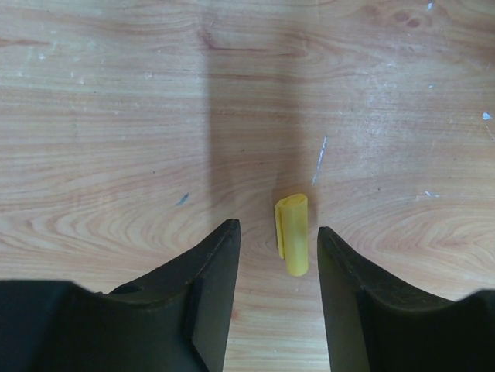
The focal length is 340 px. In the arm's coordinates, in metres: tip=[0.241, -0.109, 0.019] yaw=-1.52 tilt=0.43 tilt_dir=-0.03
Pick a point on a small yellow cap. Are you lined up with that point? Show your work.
Small yellow cap: pixel (292, 225)
Going straight down, the gripper lands at: (277, 224)
Gap right in the image ≈ 0.007 m
Gap up in the image ≈ 0.003 m
Image right, in the arm's axes = (cos(yaw), sin(yaw)) = (cos(-1.52), sin(-1.52)) = (0.051, -0.999)
Image up, in the arm's axes = (-sin(yaw), cos(yaw)) = (0.999, 0.051)
Move = gap right × image right + gap up × image up = 0.007 × (0.051, -0.999) + 0.003 × (0.999, 0.051) = (0.003, -0.007) m
Goal = tip + move = (0.241, -0.109) + (0.003, -0.007) = (0.244, -0.116) m
Distance to move = √(0.003² + (-0.007)²) = 0.008 m
Lined up (within 0.02 m)? 0.008 < 0.02, so yes
